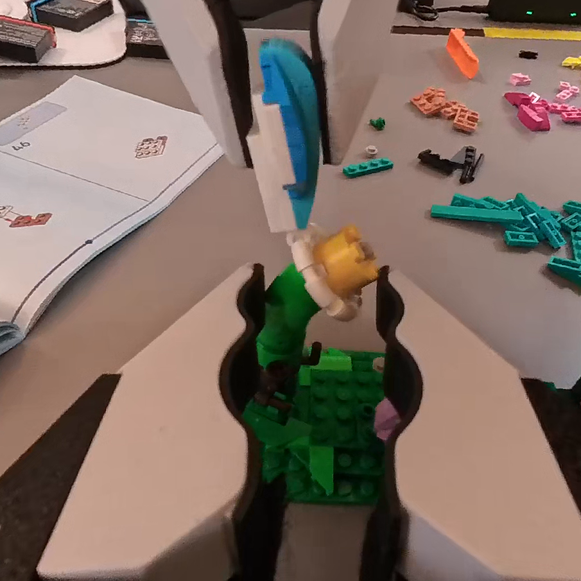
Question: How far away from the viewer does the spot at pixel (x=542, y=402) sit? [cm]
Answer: I'd estimate 8.6 cm.

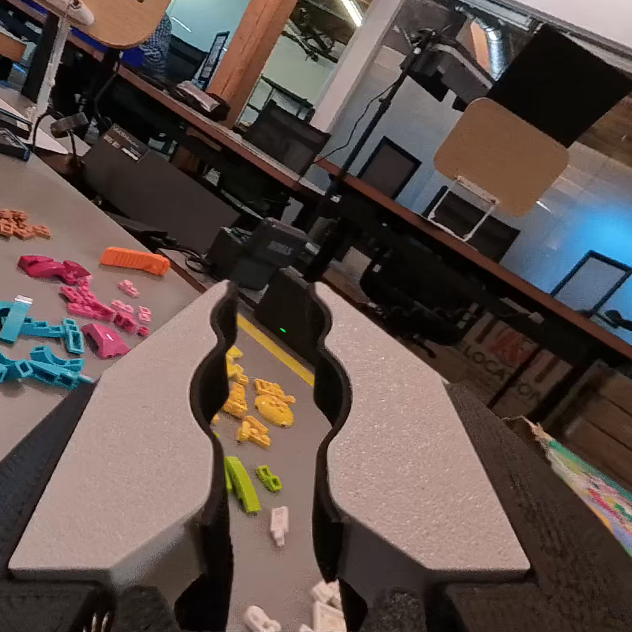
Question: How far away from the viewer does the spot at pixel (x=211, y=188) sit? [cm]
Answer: I'd estimate 257.4 cm.

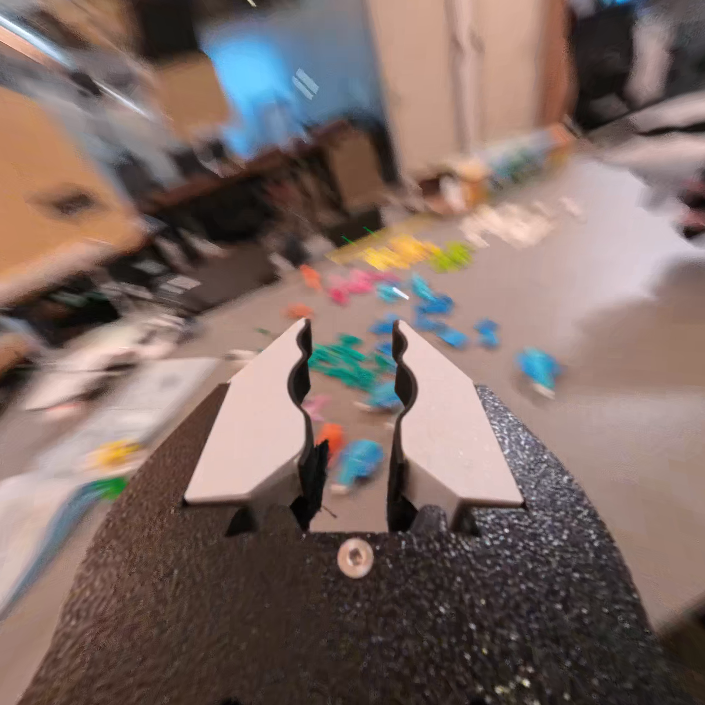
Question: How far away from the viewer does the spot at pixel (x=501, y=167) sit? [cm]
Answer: I'd estimate 58.0 cm.

